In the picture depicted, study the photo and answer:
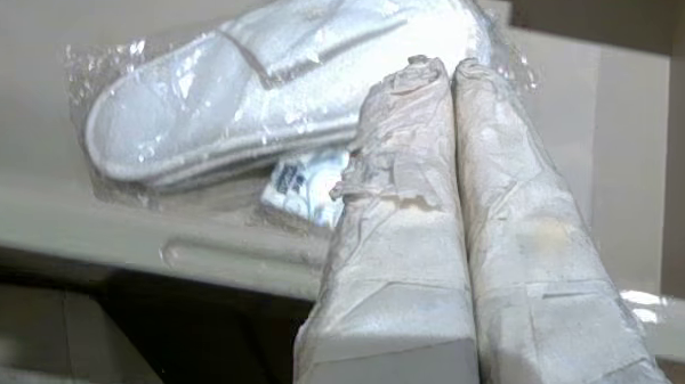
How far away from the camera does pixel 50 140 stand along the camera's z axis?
52.3cm

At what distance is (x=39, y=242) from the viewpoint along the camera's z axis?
34.4cm

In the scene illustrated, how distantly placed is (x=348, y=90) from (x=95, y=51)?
20.7 cm

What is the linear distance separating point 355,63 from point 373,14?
0.03 m

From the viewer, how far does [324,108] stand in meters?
0.46

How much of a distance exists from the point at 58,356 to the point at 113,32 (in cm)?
27.3

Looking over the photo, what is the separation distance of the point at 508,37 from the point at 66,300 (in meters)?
0.42

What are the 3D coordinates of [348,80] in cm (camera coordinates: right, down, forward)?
(0.5, -6.9, 45.0)

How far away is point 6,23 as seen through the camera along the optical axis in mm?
542

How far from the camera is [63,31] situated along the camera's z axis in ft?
1.78

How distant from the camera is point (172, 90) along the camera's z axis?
0.49 meters

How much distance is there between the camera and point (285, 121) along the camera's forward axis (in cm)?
46.0

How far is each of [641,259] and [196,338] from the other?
537mm

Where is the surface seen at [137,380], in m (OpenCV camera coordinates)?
(-0.166, 0.153, 0.629)

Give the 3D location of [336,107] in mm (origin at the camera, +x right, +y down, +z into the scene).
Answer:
(-3, -52, 452)

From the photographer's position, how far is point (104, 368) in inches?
24.73

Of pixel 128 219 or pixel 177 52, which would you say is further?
pixel 177 52

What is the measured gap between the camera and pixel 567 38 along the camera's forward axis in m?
0.54

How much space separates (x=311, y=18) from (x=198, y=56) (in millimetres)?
84
